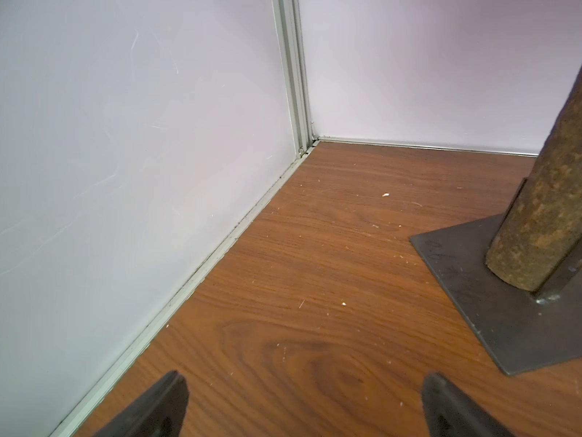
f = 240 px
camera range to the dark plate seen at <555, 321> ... 18.2 centimetres
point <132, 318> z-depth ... 26.2 centimetres
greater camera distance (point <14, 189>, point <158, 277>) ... point <158, 277>
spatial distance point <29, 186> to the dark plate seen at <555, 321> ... 41.4 centimetres
